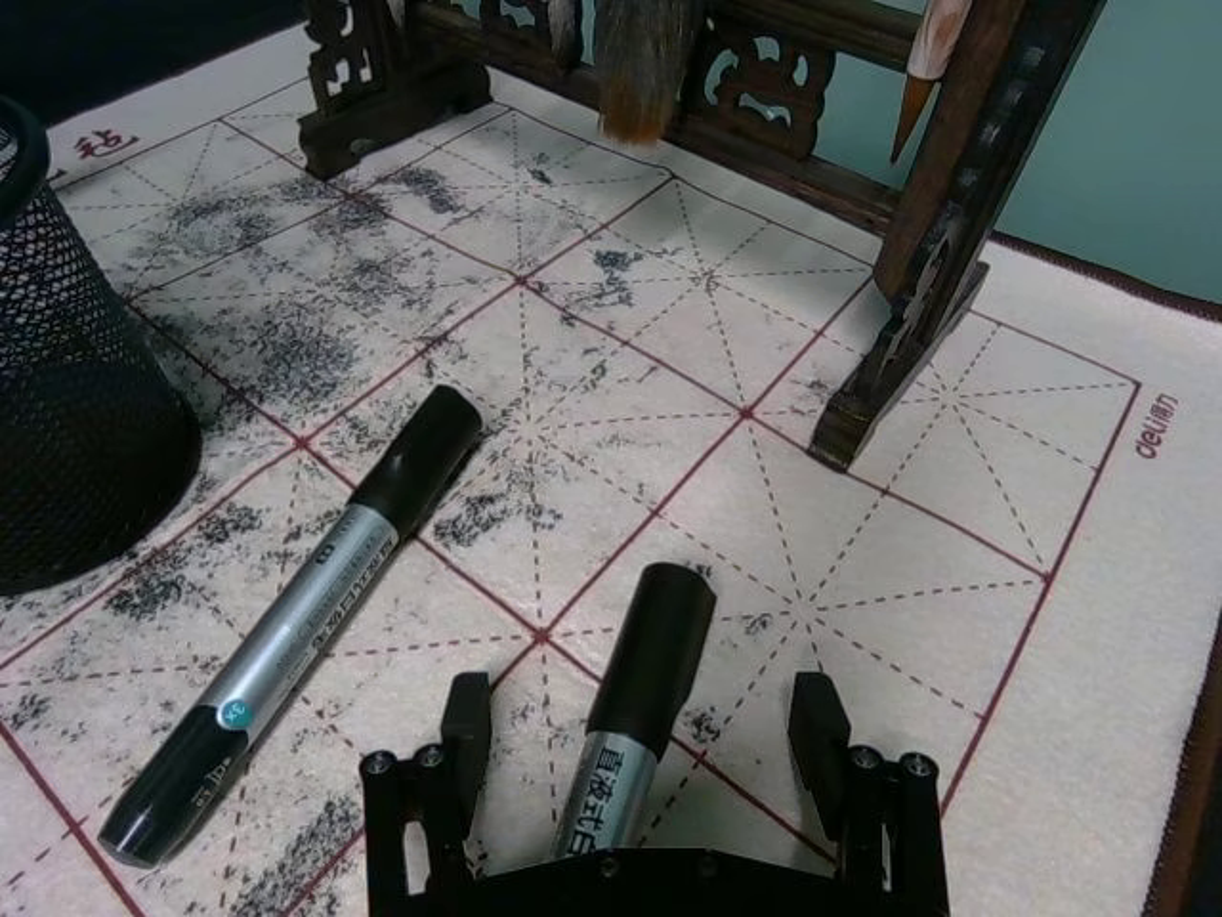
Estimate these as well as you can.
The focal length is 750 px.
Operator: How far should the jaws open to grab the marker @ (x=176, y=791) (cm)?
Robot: roughly 1.7 cm
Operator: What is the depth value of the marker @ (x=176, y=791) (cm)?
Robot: roughly 15.7 cm
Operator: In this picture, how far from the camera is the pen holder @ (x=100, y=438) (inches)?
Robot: roughly 7.4 in
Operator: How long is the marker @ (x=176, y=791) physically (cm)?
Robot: roughly 13.4 cm
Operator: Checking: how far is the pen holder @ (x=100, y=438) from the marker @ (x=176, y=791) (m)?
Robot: roughly 0.090 m
